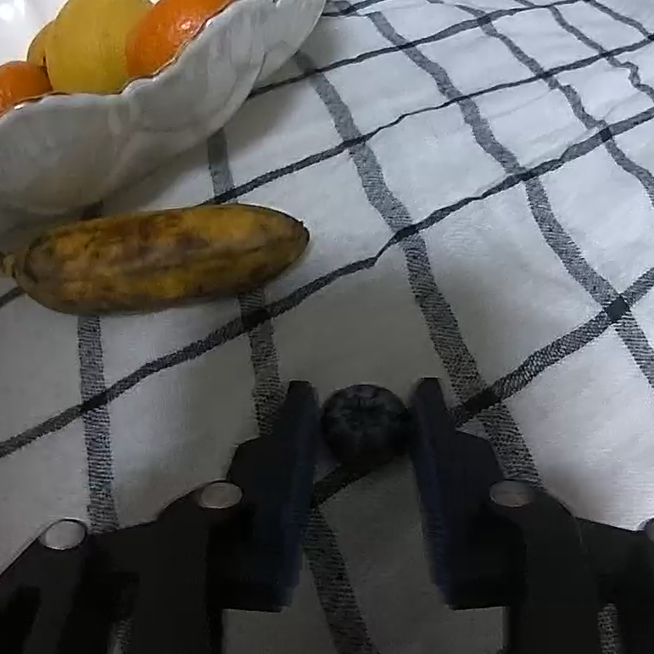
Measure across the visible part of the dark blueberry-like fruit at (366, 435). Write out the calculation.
Real size ≈ 1.9 cm
Edge pixels: (366, 384), (366, 465)
Size in the image = 465 - 384 = 81 px
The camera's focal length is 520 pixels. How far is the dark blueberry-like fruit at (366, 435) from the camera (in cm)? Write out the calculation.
Distance from the camera = focal length · real size / size in the image = 520 · 1.9 / 81 = 12.2 cm
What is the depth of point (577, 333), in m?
0.140
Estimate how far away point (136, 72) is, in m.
0.156
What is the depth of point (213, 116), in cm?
16.5
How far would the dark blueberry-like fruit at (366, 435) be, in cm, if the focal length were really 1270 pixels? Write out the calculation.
Distance from the camera = focal length · real size / size in the image = 1270 · 1.9 / 81 = 29.8 cm
